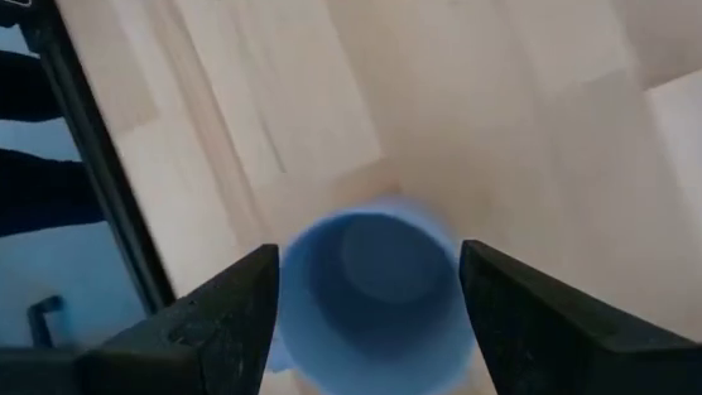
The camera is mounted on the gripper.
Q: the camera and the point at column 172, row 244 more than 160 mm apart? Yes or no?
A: yes
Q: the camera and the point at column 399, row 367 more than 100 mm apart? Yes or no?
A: yes
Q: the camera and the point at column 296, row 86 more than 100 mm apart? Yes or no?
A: yes
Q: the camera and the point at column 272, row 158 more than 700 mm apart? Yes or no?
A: no
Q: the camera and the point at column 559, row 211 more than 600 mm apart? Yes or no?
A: no
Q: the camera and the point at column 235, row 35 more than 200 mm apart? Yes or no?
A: yes
